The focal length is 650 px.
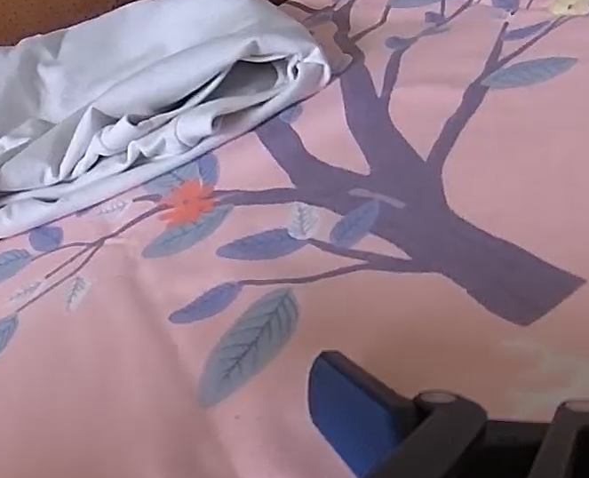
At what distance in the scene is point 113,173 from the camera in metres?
0.314

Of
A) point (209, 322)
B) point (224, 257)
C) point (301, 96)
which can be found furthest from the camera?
point (301, 96)

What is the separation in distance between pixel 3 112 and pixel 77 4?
0.116 meters

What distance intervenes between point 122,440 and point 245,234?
0.322ft

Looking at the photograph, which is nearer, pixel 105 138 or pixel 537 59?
pixel 537 59

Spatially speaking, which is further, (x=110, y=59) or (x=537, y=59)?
(x=110, y=59)

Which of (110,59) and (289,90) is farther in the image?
(110,59)

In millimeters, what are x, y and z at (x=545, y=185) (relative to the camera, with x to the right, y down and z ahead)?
(82, -16, 204)

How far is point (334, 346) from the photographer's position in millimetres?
183

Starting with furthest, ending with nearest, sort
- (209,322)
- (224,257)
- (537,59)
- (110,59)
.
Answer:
(110,59), (537,59), (224,257), (209,322)

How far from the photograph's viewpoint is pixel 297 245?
0.757 feet

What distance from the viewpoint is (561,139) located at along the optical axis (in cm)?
22.2

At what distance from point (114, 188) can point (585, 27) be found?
0.243 m

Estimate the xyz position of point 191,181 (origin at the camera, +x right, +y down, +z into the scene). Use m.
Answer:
(-0.046, -0.026, 0.295)

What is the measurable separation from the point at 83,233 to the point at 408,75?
17.0 centimetres

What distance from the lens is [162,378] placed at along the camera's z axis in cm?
20.0

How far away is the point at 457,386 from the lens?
15.5 centimetres

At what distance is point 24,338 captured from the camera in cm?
24.7

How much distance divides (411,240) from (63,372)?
0.127 metres

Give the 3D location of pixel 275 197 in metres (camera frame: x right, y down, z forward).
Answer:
(-0.007, -0.016, 0.268)

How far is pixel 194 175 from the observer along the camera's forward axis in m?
0.297

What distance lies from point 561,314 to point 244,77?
7.94 inches

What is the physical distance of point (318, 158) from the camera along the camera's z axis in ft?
0.921
